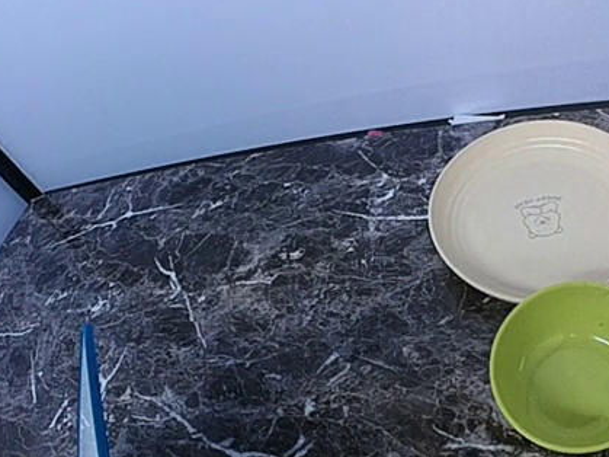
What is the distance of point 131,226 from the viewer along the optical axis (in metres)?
0.664

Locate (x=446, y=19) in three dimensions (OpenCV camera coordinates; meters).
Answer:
(0.151, -0.214, 0.472)

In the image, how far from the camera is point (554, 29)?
0.441 metres

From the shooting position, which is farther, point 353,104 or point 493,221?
point 353,104

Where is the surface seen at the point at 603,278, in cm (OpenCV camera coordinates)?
(23.0, 3.6, 33.4)

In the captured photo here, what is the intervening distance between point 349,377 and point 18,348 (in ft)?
1.558

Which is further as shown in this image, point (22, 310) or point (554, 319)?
point (22, 310)

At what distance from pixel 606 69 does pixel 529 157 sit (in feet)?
0.509

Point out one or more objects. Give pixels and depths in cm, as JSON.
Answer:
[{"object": "plate", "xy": [544, 208], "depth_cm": 40.2}, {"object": "bowl", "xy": [579, 366], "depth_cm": 29.6}]

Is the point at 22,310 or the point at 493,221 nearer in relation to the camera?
the point at 493,221

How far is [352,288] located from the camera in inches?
17.34

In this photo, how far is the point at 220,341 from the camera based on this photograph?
1.512 feet

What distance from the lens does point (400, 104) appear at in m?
0.570

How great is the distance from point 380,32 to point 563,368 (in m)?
0.377

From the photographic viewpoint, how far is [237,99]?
629mm

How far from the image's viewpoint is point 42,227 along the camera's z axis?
2.602ft

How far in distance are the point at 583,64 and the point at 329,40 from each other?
282 mm

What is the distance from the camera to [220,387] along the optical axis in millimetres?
423
